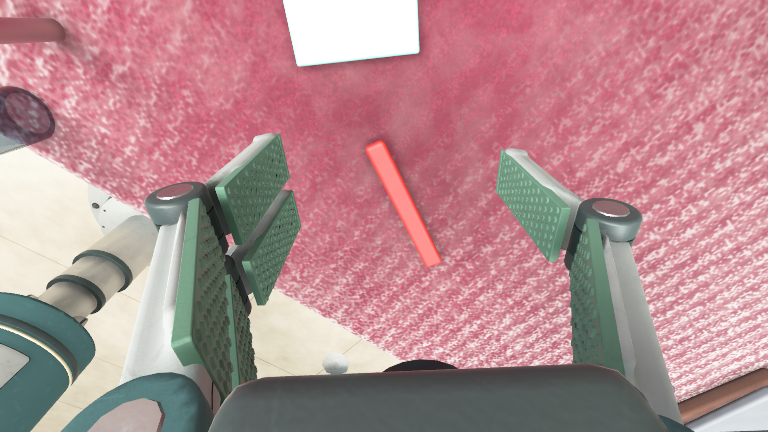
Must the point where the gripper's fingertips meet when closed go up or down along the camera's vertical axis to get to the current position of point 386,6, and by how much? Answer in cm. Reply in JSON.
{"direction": "up", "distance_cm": 20.4}

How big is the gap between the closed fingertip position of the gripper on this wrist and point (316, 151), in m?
0.277

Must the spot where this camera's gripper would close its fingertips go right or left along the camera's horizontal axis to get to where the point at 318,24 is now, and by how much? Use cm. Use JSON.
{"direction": "left", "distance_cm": 7.6}

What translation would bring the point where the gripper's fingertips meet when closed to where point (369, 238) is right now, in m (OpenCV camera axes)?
(-0.028, 0.050, 0.322)

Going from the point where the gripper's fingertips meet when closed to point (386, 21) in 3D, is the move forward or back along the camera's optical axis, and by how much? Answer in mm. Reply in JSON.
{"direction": "forward", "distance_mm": 169}

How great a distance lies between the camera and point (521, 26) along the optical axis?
13.92 inches

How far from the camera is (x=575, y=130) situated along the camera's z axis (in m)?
0.412

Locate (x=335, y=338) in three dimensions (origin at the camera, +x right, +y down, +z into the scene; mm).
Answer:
(-262, 662, 1739)

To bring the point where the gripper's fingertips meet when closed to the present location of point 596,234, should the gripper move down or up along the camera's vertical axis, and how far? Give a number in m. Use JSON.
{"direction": "down", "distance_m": 0.021}

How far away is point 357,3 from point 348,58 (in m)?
0.053

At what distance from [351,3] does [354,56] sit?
0.163 ft

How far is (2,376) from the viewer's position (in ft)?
2.083

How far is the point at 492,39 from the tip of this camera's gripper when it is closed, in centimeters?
28.4

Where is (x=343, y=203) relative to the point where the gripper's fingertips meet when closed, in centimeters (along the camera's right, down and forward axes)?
(-6.4, -0.3, 29.0)

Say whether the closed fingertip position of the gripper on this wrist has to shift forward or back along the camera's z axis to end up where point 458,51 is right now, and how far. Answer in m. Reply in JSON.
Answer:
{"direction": "forward", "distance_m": 0.191}

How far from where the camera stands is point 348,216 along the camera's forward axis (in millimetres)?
477

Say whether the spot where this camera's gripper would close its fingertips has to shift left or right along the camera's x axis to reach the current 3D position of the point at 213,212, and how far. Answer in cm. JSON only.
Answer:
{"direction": "left", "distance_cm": 6.9}

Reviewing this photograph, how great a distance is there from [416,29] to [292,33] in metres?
0.134

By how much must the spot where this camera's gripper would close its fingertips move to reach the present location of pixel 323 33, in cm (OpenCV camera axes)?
(-7.1, -18.3, 17.4)

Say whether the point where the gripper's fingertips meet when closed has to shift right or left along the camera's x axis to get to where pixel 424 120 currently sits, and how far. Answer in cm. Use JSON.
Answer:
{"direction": "right", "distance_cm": 4.5}
